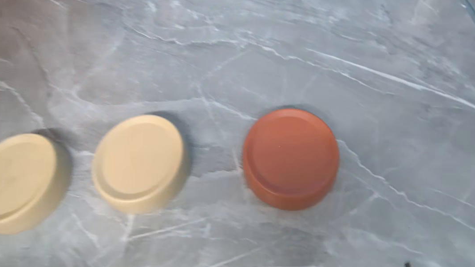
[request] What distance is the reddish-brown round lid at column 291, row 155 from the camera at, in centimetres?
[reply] It's roughly 25.6 centimetres from the lens.
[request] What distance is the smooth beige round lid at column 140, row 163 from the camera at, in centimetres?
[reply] It's roughly 25.9 centimetres from the lens.
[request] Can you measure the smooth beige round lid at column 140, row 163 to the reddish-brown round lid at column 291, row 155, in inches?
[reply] 5.1 inches or so.
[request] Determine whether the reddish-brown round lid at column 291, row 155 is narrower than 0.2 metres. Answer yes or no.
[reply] Yes
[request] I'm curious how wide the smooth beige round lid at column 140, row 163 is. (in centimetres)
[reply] The smooth beige round lid at column 140, row 163: about 8.1 centimetres.
